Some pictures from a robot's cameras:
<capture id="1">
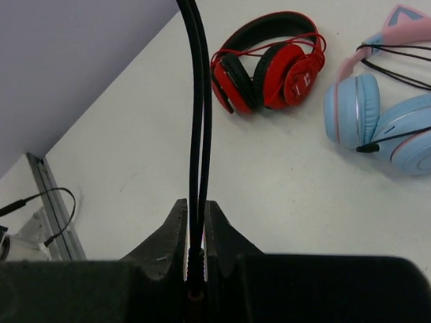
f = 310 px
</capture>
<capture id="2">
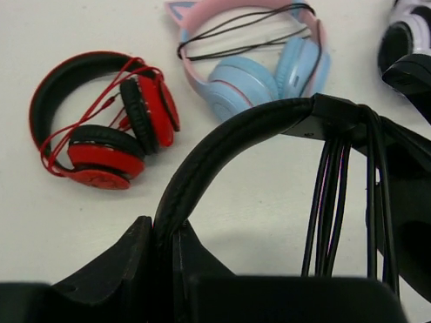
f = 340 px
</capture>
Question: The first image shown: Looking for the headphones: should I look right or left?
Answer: Right.

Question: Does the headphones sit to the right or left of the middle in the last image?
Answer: Left.

